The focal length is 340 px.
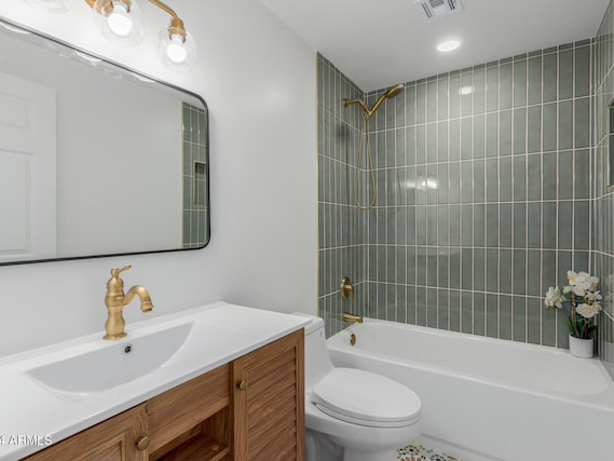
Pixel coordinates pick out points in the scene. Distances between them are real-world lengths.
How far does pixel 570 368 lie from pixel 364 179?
190 centimetres

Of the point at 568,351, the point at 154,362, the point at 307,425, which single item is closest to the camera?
the point at 154,362

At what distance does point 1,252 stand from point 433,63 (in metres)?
2.55

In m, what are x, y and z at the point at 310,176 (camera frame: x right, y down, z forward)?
(0.02, -0.35, 2.18)

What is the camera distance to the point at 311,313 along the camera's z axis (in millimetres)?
2194

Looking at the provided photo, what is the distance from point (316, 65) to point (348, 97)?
0.48 m

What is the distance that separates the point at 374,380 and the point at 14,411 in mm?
1450

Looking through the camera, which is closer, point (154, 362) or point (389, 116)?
point (154, 362)

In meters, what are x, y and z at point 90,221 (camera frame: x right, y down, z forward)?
(-0.69, -0.03, 1.11)

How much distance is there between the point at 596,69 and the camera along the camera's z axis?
6.54 feet

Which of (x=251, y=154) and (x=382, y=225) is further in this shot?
(x=382, y=225)

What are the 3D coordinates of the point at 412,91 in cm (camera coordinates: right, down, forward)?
(84, -110, 266)

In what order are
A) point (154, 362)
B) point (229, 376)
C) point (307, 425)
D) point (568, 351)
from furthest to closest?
point (568, 351) → point (307, 425) → point (154, 362) → point (229, 376)

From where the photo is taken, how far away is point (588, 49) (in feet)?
6.72

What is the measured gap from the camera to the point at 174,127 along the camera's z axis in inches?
53.4

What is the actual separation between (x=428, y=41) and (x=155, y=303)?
213cm

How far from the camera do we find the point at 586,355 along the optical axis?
198 cm

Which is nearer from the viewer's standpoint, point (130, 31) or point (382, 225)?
point (130, 31)

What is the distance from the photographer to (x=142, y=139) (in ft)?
4.15

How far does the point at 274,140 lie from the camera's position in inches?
74.2

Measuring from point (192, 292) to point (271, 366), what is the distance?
526 millimetres

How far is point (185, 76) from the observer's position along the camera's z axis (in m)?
1.40

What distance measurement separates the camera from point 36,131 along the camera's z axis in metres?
0.99
